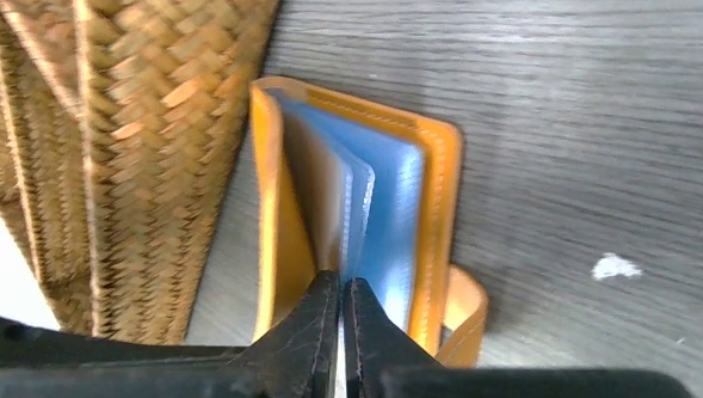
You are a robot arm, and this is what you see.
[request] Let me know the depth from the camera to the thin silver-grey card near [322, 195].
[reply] 12.9 cm
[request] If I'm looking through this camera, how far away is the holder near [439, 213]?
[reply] 13.4 cm
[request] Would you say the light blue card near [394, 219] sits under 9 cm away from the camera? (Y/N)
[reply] N
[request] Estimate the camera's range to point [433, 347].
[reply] 14.6 cm
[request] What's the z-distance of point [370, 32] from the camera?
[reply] 14.2 cm
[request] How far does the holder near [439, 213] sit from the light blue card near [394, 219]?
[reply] 1.3 cm
